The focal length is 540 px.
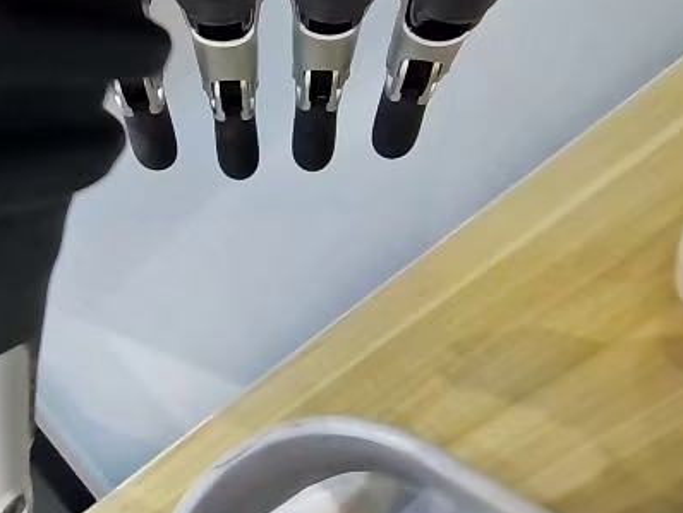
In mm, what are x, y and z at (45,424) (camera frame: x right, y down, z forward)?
(-261, 149, 455)

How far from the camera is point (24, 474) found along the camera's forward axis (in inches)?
3.42

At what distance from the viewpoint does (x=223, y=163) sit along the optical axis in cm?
18.4

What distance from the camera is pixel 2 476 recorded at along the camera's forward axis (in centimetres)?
8.1

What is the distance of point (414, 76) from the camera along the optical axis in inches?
5.72

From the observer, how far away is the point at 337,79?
157 millimetres

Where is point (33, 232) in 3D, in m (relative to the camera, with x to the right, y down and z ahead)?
(-0.038, -0.003, 0.062)

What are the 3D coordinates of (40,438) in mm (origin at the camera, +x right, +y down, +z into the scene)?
(-265, 161, 454)

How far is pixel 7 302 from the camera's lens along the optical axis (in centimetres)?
6.5

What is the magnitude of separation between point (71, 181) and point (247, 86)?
0.339ft

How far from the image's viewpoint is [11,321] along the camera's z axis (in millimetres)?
67

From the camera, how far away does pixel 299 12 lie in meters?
0.13

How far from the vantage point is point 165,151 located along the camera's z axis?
6.87 inches
